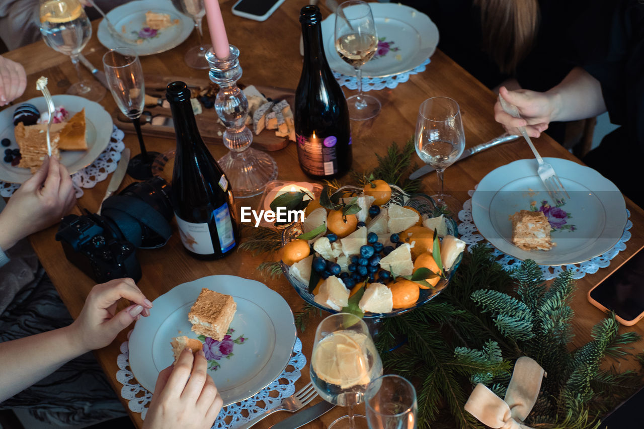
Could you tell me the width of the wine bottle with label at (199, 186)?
0.09 meters
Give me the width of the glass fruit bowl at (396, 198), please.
0.27 meters
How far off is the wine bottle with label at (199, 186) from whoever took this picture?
1.25 meters
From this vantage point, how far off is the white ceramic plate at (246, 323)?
1.23 meters
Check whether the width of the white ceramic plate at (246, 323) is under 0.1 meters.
no
